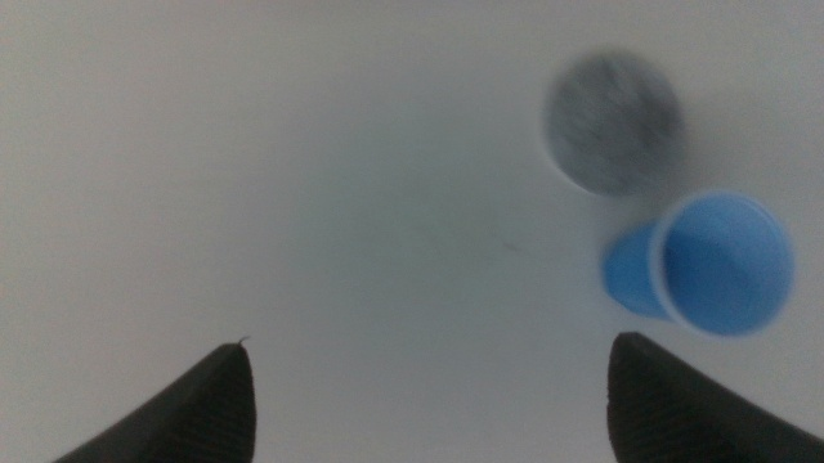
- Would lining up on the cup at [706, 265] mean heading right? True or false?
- True
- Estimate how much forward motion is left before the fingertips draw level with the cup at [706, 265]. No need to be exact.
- 7 inches
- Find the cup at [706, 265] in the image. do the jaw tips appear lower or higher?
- Lower
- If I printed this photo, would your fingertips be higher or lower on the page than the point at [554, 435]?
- Higher
